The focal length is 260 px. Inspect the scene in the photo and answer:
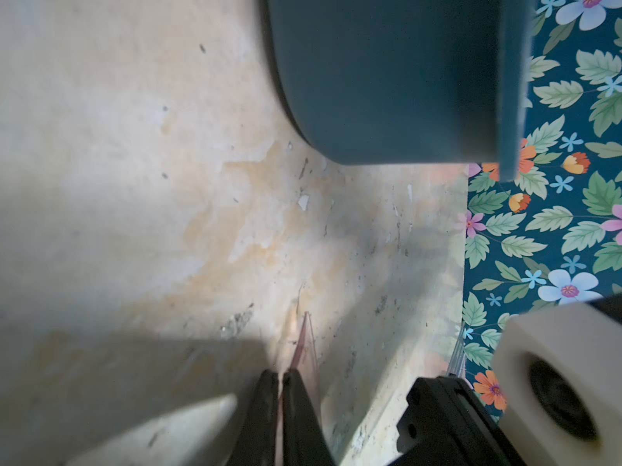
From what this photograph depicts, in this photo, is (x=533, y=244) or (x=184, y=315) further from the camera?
(x=533, y=244)

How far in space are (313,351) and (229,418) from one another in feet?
0.142

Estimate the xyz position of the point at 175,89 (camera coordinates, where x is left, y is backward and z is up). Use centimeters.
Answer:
(3.2, -5.7, 3.1)

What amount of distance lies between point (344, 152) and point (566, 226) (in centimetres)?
67.6

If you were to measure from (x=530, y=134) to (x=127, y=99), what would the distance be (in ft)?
2.385

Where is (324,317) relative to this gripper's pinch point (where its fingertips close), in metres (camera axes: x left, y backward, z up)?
(-0.016, -0.021, 0.016)

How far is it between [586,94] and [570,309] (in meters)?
0.673

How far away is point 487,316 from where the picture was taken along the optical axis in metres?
0.665

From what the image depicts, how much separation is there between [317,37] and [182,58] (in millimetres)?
37

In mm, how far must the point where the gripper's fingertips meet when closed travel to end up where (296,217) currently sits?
56

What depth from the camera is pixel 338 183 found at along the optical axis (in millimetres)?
119

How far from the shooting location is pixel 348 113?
0.270 feet

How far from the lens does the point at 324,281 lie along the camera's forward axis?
11.6cm

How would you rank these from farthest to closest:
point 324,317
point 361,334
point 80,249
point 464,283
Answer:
1. point 464,283
2. point 361,334
3. point 324,317
4. point 80,249

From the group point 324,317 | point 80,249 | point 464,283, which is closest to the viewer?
point 80,249

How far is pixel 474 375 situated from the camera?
702 mm

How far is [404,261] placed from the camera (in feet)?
0.739

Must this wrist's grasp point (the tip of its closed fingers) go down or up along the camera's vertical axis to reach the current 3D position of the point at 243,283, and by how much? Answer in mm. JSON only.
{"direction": "up", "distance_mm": 37}

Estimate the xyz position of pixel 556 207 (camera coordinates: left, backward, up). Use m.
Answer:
(-0.480, -0.573, 0.047)

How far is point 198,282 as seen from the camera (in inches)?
2.46

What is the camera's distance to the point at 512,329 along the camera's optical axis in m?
0.075

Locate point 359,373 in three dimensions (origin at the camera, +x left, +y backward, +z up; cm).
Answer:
(-2.7, -15.2, -7.5)

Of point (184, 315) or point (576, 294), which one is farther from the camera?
point (576, 294)

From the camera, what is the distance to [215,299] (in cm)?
6.7

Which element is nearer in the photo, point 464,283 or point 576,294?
point 576,294

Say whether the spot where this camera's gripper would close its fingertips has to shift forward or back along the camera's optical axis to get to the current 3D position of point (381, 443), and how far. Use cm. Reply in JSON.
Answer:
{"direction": "forward", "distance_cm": 9.6}

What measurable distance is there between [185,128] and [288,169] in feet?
0.124
